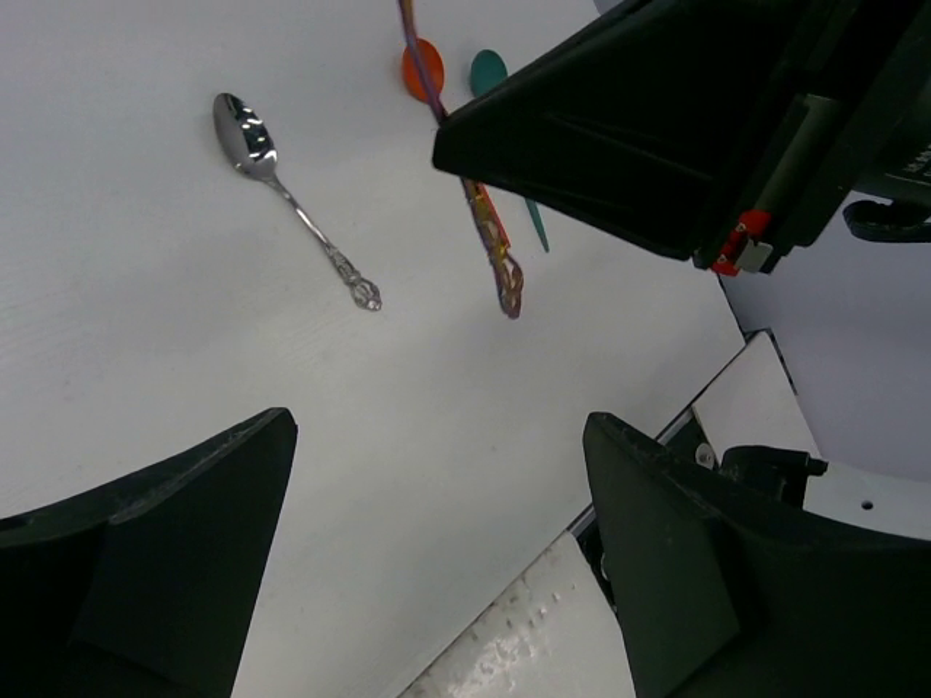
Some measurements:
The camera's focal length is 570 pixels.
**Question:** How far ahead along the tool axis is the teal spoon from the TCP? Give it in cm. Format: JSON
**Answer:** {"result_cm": 40.2}

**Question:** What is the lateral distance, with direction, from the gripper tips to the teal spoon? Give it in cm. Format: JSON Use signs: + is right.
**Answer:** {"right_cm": 2.8}

